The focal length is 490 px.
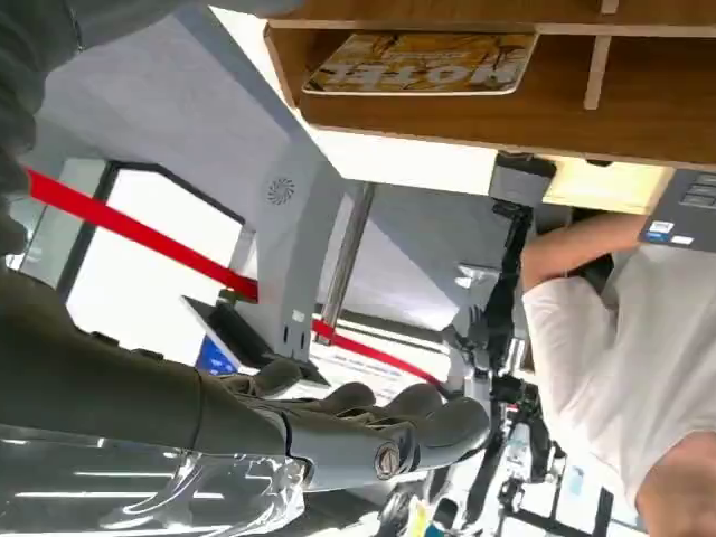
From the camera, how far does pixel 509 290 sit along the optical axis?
2078 mm

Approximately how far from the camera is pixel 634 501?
71.4cm

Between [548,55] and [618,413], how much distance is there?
2.348ft

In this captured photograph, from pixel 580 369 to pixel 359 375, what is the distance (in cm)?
776.9

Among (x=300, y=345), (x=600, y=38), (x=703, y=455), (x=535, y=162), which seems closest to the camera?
(x=600, y=38)

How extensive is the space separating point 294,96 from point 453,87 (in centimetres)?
8.3

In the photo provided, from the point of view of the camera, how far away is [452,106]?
0.16m

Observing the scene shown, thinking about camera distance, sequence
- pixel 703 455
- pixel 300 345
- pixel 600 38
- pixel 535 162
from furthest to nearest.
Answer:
pixel 300 345
pixel 703 455
pixel 535 162
pixel 600 38

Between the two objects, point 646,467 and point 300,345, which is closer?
point 646,467

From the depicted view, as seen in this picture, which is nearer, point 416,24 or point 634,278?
point 416,24

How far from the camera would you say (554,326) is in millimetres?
796

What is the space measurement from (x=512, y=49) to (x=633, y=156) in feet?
0.16

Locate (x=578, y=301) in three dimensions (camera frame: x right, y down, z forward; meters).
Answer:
(0.365, 0.055, 0.800)

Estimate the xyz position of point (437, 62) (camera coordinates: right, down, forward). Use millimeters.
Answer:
(21, -55, 128)

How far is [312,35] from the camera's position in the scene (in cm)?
17.5

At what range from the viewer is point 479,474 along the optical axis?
1766 mm

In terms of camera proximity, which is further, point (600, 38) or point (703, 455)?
point (703, 455)

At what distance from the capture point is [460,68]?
12.2cm

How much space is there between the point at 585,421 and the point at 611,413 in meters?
0.04

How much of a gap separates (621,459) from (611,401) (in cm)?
8.6

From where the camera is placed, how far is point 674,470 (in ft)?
2.23

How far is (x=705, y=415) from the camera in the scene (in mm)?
683

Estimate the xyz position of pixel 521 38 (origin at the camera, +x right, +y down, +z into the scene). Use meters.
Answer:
(0.044, -0.062, 0.130)
